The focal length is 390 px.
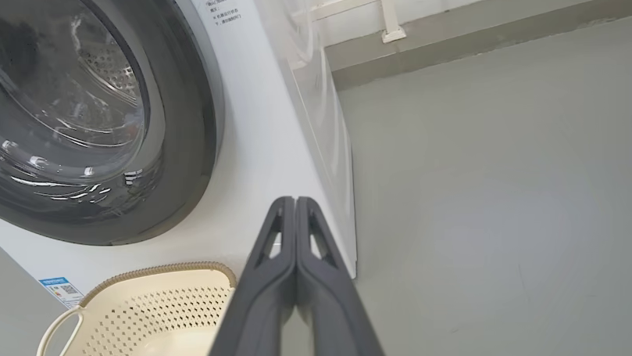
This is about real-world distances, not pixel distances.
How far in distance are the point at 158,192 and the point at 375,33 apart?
0.876 m

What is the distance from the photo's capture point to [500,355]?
470 millimetres

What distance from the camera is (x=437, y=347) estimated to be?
49.9 cm

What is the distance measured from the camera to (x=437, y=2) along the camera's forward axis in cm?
115.6

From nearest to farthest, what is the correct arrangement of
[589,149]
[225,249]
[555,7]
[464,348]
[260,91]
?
[260,91]
[464,348]
[225,249]
[589,149]
[555,7]

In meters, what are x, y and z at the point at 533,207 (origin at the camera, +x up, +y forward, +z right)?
(-0.045, 0.625, 0.336)

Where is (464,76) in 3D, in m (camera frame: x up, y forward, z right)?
(0.269, 1.023, 0.392)

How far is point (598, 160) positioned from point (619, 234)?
6.49 inches

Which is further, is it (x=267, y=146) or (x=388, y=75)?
(x=388, y=75)

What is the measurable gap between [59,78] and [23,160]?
0.143 m

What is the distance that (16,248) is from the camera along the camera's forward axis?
1.985 ft

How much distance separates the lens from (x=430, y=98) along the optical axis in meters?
0.983

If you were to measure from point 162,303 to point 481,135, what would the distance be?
0.681 meters

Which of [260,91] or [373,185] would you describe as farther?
[373,185]

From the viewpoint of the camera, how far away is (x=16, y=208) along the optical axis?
0.500 m

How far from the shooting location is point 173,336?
0.635 meters

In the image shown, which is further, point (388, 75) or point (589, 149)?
point (388, 75)

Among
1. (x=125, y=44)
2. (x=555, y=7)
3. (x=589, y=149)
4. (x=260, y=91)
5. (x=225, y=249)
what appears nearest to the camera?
(x=125, y=44)

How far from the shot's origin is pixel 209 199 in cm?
51.2

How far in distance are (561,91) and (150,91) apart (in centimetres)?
84.6

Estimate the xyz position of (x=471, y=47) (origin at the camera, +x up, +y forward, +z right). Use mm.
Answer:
(376, 1107, 447)

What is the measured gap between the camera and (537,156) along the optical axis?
708mm

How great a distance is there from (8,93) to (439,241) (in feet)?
2.182
